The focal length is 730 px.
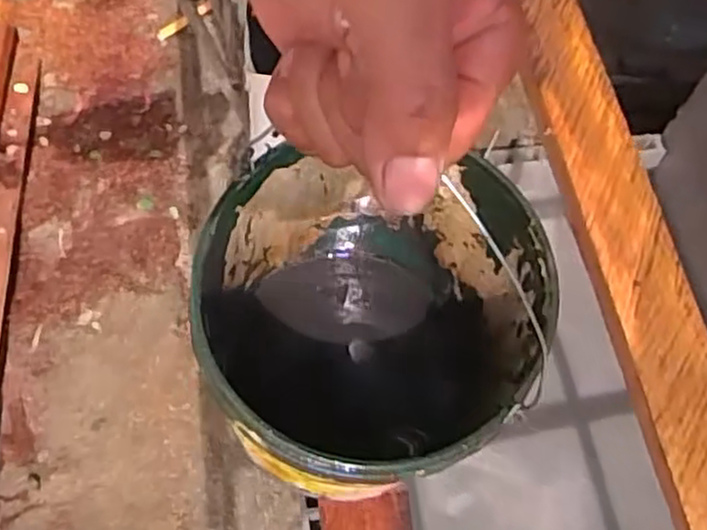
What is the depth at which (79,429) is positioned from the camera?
2680mm

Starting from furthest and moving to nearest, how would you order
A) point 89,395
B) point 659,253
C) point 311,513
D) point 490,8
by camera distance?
1. point 89,395
2. point 311,513
3. point 659,253
4. point 490,8

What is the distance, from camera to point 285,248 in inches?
19.07

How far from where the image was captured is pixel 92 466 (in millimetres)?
2615

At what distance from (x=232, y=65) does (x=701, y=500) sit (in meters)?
2.503

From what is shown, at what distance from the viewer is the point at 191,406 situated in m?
2.757

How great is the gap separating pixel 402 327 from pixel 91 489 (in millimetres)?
2380

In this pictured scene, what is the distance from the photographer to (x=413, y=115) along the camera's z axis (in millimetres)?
184

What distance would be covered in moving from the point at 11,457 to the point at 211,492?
720 mm

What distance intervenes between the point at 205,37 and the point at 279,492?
1.675m

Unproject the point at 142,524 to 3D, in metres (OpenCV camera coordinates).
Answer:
(-0.723, 0.891, 2.518)

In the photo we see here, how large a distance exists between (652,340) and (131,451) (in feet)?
8.187

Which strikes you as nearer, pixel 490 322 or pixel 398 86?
pixel 398 86

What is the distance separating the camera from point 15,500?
2.486 meters

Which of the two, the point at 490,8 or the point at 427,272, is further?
the point at 427,272

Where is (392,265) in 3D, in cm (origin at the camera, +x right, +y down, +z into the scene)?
(2.7, 0.0, 51.8)

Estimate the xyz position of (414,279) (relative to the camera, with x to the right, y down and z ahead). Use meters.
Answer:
(0.042, 0.010, 0.512)

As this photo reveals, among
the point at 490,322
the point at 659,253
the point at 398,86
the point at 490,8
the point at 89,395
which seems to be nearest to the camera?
the point at 398,86

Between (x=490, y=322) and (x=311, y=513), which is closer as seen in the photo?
(x=490, y=322)

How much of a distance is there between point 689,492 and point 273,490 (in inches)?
90.58

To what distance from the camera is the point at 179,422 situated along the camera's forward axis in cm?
272.5

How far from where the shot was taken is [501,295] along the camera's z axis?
16.66 inches

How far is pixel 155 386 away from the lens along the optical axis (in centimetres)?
281.2
